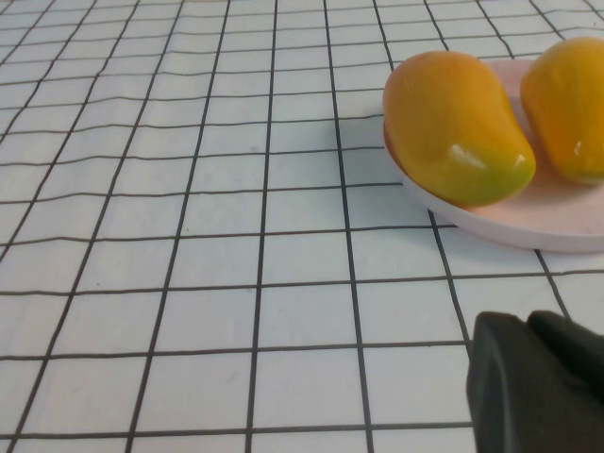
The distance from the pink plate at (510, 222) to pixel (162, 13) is 44 cm.
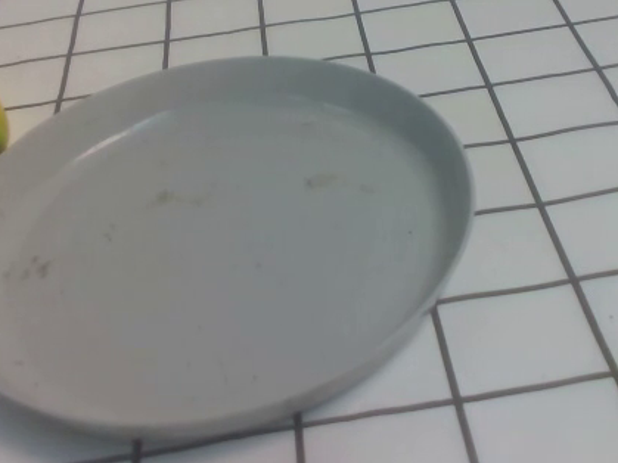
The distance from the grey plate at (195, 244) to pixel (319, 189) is 5 cm.
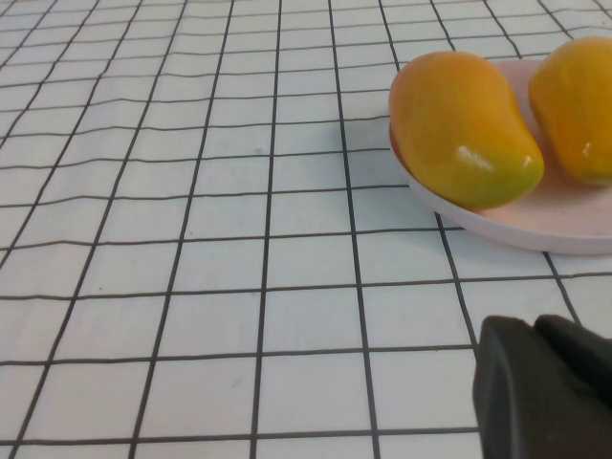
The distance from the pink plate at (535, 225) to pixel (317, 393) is 15 cm.
